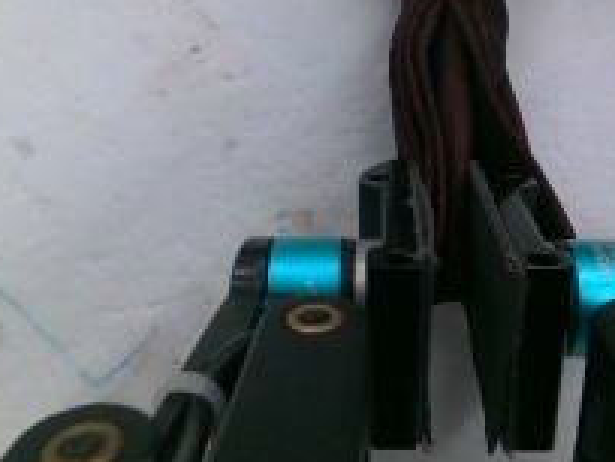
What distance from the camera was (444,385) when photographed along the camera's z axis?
0.331ft

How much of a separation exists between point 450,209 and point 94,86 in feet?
0.25

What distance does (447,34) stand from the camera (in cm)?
9.1

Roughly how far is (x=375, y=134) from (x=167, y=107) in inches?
1.58

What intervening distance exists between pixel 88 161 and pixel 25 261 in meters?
0.02

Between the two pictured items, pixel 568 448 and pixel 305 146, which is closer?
pixel 568 448

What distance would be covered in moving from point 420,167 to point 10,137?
0.08 metres

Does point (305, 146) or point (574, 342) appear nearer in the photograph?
point (574, 342)

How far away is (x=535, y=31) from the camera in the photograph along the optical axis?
0.12 meters

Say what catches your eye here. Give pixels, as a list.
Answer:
- bow tie (459, 107)

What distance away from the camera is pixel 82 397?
11.8cm

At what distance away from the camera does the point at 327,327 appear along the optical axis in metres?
0.07

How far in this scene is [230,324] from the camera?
0.08 meters

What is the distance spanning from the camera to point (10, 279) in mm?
123

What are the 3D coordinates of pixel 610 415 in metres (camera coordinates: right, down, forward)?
(0.029, 0.018, 0.062)

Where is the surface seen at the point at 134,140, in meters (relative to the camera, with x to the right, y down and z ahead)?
(-0.032, -0.017, 0.127)

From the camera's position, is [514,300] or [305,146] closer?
[514,300]

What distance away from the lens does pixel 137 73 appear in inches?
5.11
